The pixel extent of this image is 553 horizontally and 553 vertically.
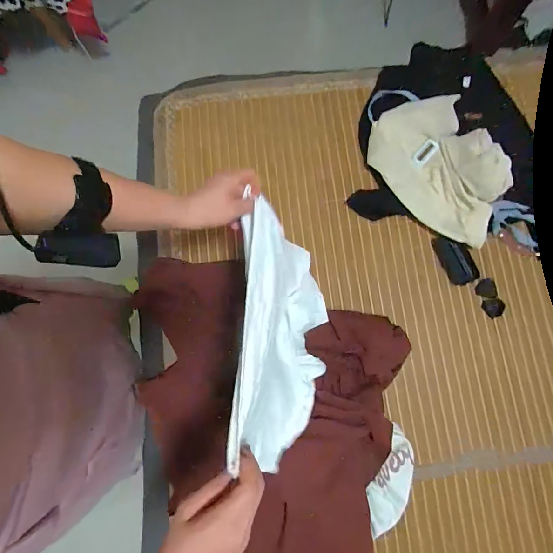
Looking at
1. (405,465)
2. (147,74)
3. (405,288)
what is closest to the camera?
(405,465)

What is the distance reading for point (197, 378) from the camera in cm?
65.1

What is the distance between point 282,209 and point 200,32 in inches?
51.61

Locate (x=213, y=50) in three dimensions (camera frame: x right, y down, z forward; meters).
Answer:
(-0.307, -1.099, 1.647)

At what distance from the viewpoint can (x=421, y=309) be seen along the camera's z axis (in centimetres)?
70.3

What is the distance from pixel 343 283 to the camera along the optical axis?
759 mm

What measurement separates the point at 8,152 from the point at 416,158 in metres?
0.673

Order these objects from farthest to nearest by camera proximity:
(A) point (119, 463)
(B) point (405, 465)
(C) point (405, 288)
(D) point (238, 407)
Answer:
(C) point (405, 288) > (B) point (405, 465) > (A) point (119, 463) > (D) point (238, 407)

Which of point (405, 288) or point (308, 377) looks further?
point (405, 288)

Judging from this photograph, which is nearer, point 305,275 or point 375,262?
point 305,275

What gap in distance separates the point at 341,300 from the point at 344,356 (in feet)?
0.592

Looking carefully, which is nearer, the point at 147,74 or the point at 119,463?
the point at 119,463

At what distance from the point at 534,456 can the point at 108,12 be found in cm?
208.3

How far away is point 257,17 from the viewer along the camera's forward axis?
1.490m

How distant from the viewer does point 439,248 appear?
68.8 cm

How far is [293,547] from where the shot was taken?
0.540 metres

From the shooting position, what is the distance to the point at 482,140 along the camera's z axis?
25.93 inches

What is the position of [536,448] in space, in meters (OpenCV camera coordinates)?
(0.441, 0.293, 0.575)

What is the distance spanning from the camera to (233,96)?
78.5cm

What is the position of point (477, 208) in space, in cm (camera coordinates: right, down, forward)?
(38.7, -13.1, 65.2)

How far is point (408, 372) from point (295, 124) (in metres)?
0.560

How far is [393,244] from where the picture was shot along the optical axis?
2.356 ft

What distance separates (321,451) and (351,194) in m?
0.502
